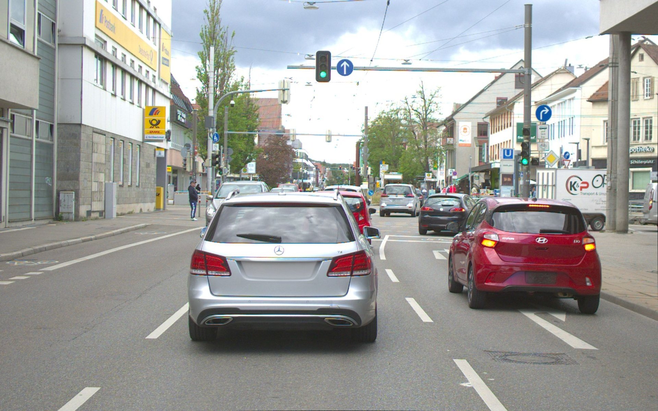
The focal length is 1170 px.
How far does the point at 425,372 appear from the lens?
9784 mm

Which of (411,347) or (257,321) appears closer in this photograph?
(257,321)

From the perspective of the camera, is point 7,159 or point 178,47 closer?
point 7,159

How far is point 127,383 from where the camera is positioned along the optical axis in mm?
9252

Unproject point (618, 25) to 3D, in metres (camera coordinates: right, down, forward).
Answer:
(9.66, -5.79, 38.92)

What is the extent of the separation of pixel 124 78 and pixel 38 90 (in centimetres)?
1508

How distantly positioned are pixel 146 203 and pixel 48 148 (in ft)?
53.3

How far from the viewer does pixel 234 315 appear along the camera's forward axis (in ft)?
33.3

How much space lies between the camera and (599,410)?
8.56 metres

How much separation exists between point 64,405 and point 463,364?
3.68m

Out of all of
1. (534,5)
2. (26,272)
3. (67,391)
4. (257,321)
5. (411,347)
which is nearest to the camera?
(67,391)

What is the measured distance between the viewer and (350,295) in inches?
405

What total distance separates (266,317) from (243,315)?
203mm

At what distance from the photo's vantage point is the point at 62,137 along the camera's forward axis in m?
42.2

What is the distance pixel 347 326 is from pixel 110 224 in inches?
1198

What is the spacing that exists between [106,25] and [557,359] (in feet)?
119

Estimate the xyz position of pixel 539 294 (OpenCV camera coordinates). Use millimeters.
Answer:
(2637, 1143, 14549)

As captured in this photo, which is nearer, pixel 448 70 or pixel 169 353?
pixel 169 353

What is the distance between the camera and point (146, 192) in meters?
55.2

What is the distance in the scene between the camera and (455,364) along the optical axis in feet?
34.3

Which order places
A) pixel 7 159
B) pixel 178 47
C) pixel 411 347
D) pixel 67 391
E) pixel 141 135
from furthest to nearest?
1. pixel 178 47
2. pixel 141 135
3. pixel 7 159
4. pixel 411 347
5. pixel 67 391

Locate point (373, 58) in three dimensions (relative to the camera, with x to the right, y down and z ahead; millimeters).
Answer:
(1580, -4792, 39602)

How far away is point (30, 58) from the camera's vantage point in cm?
3355
